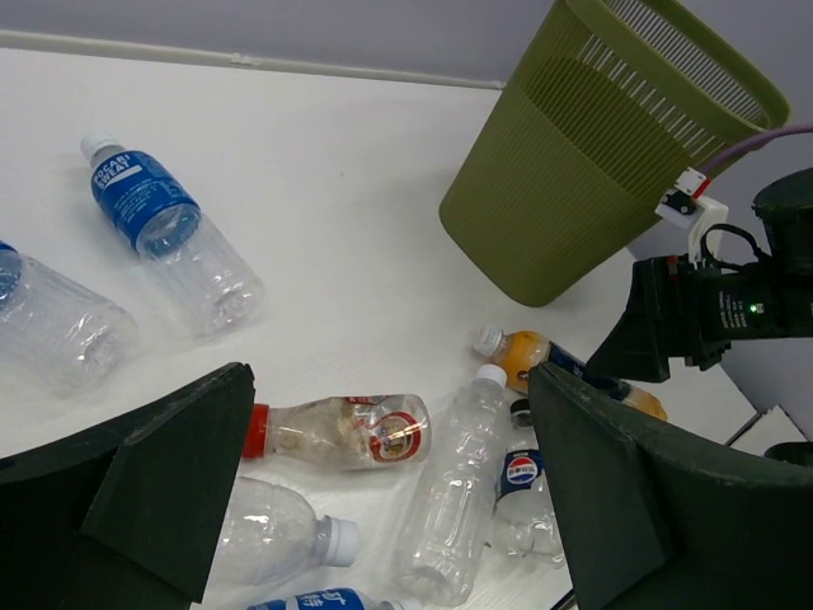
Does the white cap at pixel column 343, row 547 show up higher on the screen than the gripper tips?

No.

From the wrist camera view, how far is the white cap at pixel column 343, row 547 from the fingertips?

roughly 24 centimeters

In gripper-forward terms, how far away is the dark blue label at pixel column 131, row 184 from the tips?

Still 25 centimeters.

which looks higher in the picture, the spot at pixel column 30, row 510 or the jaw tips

In the picture, the jaw tips appear higher than the spot at pixel column 30, row 510.

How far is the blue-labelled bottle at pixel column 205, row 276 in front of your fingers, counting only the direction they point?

The blue-labelled bottle at pixel column 205, row 276: 21 centimeters.

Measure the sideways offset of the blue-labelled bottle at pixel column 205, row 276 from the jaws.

Roughly 17 centimeters left for the blue-labelled bottle at pixel column 205, row 276.

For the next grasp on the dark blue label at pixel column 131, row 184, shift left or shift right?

Going by the photo, left.

